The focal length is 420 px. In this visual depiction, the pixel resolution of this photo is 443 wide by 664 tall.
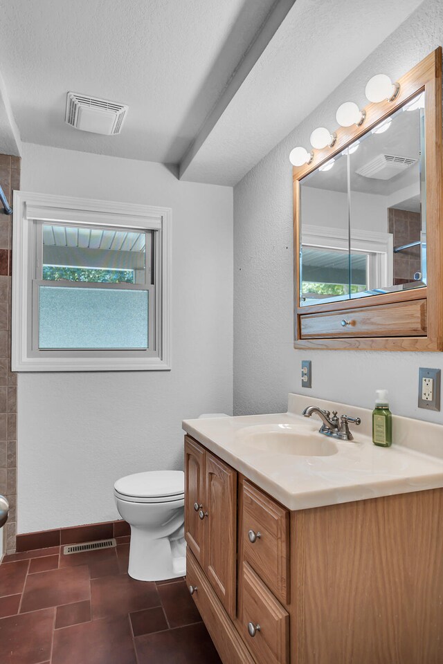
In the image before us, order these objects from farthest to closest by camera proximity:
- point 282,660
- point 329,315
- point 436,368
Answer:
point 329,315, point 436,368, point 282,660

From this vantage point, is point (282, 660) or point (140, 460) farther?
point (140, 460)

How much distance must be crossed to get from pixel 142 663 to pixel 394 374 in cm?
141

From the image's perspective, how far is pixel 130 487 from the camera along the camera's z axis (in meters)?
2.13

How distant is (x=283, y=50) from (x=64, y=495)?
2.52m

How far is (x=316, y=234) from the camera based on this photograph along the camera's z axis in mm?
1906

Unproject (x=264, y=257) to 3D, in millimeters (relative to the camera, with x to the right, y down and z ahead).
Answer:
(250, -436, 2438)

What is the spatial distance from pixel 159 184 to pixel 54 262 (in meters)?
0.85

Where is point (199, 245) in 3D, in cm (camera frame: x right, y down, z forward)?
(-15, -59, 283)

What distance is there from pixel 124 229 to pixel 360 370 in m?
1.84

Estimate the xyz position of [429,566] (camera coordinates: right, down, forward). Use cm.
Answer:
(55, 62, 109)

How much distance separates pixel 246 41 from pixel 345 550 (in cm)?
181

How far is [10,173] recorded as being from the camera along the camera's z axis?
2.42 metres

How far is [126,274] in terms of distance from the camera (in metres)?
2.74

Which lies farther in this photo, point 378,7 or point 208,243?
point 208,243

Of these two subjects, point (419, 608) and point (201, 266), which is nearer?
point (419, 608)

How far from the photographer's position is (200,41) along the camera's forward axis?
5.45 ft

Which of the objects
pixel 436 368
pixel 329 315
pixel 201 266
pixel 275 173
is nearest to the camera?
pixel 436 368

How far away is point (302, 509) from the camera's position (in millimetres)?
957

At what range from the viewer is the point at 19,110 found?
6.97ft

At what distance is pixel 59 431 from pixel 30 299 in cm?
81

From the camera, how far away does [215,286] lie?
9.37 ft

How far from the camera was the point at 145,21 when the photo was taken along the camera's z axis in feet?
5.11
